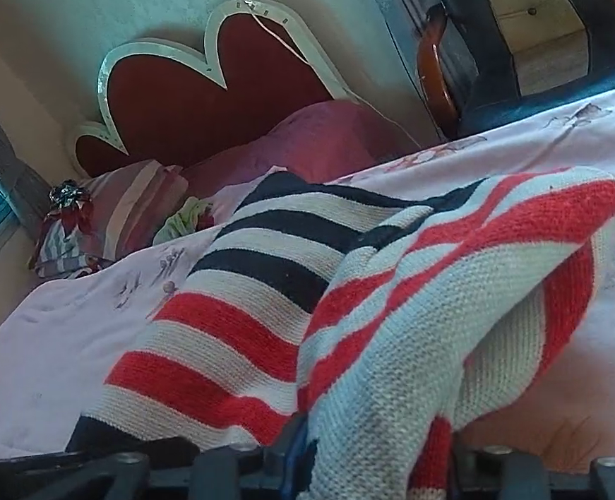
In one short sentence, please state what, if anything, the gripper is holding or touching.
The gripper appears to be touching a striped knitted garment.
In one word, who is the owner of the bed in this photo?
Unknown
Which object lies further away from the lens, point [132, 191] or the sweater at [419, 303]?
Point [132, 191]
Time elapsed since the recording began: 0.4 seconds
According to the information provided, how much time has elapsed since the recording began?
0.4 seconds
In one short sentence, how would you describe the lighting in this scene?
The room is rather dimly lit, with some daylight entering from the left.
